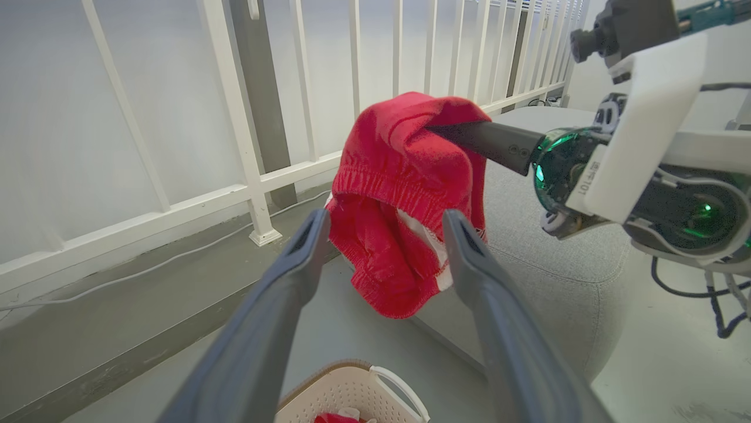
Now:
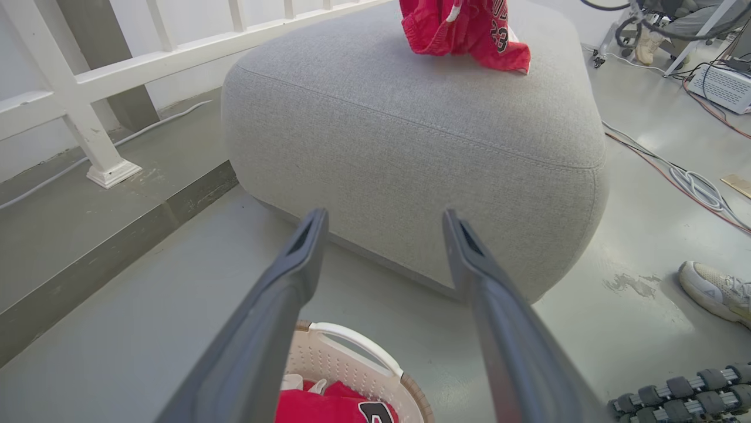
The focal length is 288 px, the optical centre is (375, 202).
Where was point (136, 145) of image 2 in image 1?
[281, 218]
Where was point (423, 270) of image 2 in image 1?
[466, 348]
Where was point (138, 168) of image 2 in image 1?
[280, 235]
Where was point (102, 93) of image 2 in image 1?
[272, 187]
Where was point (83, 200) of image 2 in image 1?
[244, 252]
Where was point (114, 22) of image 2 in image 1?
[284, 140]
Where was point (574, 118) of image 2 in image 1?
[590, 241]
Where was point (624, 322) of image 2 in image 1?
out of view
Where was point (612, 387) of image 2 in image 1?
out of view
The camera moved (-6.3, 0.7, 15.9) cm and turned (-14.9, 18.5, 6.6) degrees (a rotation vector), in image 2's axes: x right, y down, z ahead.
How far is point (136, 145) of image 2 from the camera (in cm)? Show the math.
Match in image 1: (281, 218)
Lens distortion: too large to triangulate
Depth ≈ 61.5 cm
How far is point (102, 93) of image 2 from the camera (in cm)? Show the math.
Match in image 1: (272, 187)
Lens distortion: too large to triangulate
Depth ≈ 46.6 cm
